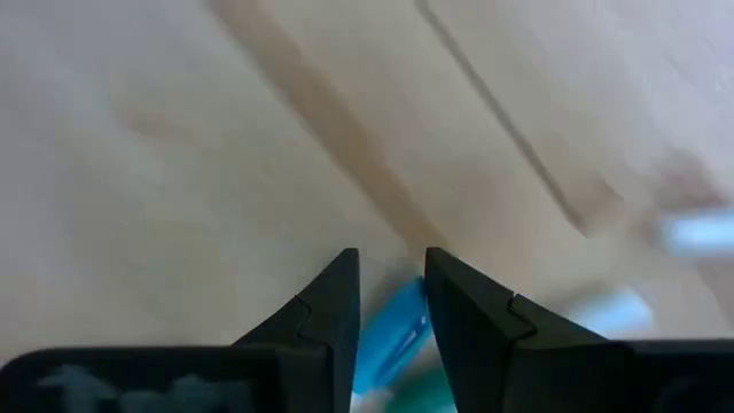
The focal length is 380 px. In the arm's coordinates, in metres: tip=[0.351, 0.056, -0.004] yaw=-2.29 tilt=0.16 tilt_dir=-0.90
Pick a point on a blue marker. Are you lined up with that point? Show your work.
Blue marker: at (390, 333)
Where the gripper would land: (399, 261)
Offset right in the picture: about -0.003 m
Offset up in the picture: about -0.021 m
Picture right, in the arm's axes = (cos(yaw), sin(yaw)) = (cos(-2.29), sin(-2.29)) = (-0.659, -0.752)
Picture up, in the arm's axes = (-sin(yaw), cos(yaw)) = (0.752, -0.659)
Move = offset right * picture right + offset up * picture up = -0.003 * (-0.659, -0.752) + (-0.021) * (0.752, -0.659) = (-0.014, 0.016) m
New position = tip + move = (0.351, 0.056) + (-0.014, 0.016) = (0.337, 0.072) m
Length of the move = sqrt((-0.014)^2 + 0.016^2) = 0.021 m
Lined up (within 0.02 m)? 0.021 >= 0.02, so no
